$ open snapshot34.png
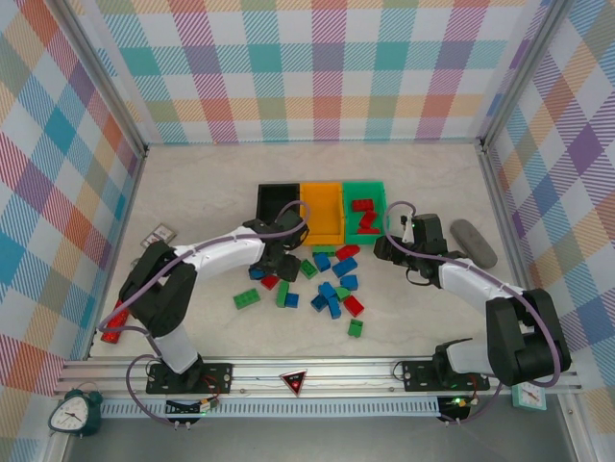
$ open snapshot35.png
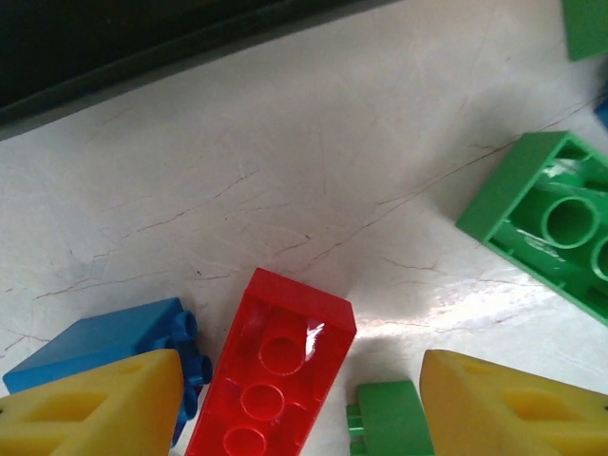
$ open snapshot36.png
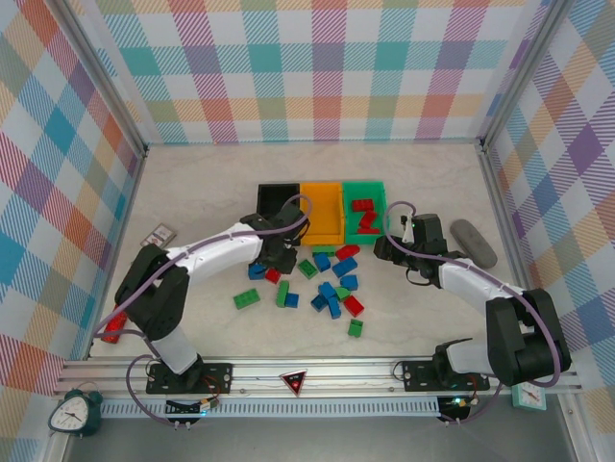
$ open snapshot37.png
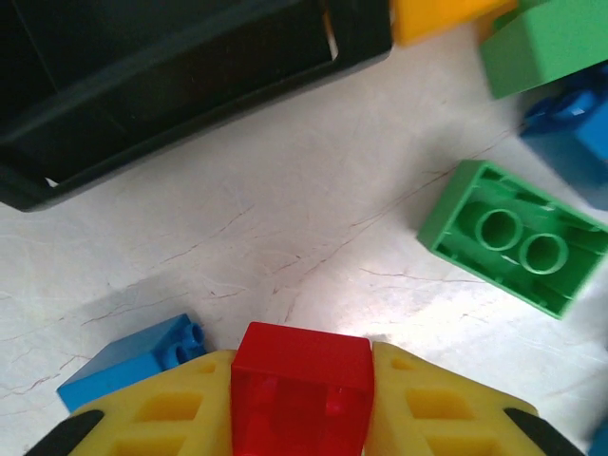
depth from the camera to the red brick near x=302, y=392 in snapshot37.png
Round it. 3 in
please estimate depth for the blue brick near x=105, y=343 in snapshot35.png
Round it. 4 in
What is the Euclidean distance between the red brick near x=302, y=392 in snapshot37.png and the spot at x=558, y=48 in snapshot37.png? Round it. 4 in
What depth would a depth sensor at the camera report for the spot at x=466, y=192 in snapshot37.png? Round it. 4 in
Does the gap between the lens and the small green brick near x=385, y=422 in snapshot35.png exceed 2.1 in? Yes
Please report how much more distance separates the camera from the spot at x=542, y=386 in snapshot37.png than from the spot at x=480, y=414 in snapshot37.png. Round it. 3 in
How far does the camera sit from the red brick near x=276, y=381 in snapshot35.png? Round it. 4 in
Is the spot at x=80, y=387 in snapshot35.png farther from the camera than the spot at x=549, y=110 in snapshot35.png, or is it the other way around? The spot at x=549, y=110 in snapshot35.png
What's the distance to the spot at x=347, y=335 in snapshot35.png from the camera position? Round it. 4 in
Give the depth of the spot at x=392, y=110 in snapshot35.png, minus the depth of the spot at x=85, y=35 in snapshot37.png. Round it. -1 in
